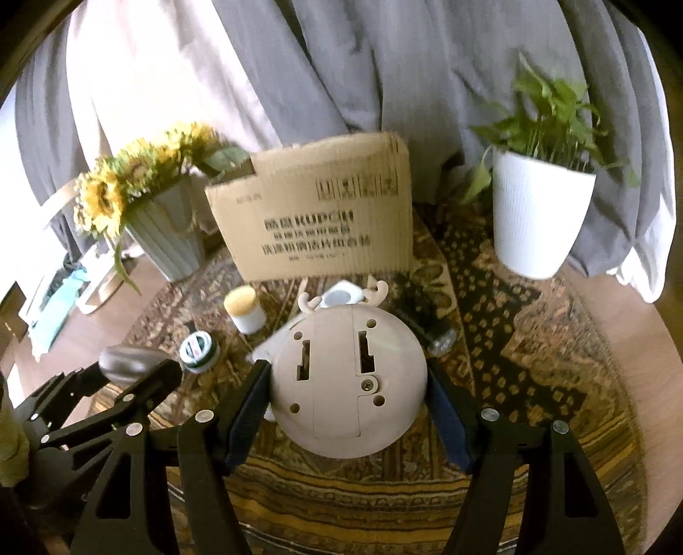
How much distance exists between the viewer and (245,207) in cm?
27.1

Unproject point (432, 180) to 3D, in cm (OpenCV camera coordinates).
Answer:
(13.7, -17.6, 37.2)

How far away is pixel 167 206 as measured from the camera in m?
0.319

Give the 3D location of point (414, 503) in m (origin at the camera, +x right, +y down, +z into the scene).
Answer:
(0.049, 0.149, 0.137)

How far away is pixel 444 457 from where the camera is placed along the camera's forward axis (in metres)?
0.159

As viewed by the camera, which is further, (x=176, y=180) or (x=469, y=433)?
(x=176, y=180)

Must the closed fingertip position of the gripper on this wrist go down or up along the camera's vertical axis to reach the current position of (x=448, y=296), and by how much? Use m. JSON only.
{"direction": "up", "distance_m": 0.031}

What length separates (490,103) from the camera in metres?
0.279

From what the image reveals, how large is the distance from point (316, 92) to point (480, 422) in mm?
410

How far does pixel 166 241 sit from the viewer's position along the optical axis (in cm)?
34.9

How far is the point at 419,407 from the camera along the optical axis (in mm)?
96

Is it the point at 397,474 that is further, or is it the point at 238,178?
the point at 238,178

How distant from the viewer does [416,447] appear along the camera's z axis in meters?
0.170

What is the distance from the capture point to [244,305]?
0.879 feet

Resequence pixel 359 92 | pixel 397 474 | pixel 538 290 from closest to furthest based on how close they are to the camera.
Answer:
pixel 397 474 → pixel 538 290 → pixel 359 92

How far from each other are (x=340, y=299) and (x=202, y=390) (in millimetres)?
183

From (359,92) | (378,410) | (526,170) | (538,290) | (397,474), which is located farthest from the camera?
(359,92)

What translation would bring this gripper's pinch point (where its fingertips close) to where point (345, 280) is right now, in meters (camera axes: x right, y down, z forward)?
(-0.001, -0.051, 0.200)

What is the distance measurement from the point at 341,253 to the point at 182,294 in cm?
27.2

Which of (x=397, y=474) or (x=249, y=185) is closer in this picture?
(x=397, y=474)

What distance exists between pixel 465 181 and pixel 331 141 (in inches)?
9.19

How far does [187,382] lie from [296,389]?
0.731 ft

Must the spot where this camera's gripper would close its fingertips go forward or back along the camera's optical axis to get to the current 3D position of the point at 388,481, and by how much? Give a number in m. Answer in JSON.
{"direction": "forward", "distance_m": 0.024}

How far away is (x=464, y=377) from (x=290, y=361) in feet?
0.555

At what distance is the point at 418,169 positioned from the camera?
361 millimetres

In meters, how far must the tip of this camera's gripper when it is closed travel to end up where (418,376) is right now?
0.043

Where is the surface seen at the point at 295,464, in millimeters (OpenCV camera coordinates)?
(-40, 136, 172)
